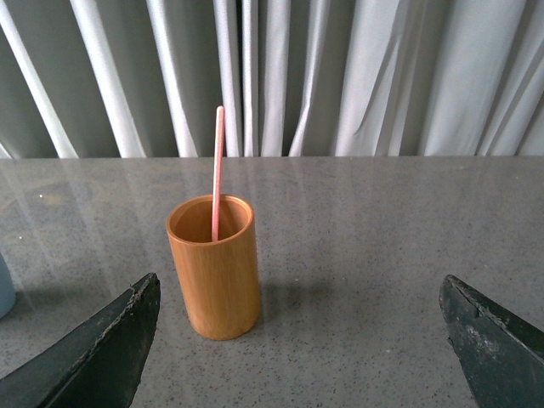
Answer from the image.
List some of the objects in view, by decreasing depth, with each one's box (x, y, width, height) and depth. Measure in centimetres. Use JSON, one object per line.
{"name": "white curtain", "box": [0, 0, 544, 158], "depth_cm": 66.2}
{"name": "blue cup", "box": [0, 253, 15, 65], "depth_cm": 38.2}
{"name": "pink straw", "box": [212, 106, 12, 135], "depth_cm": 33.0}
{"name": "orange cup", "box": [166, 195, 95, 145], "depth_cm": 30.3}

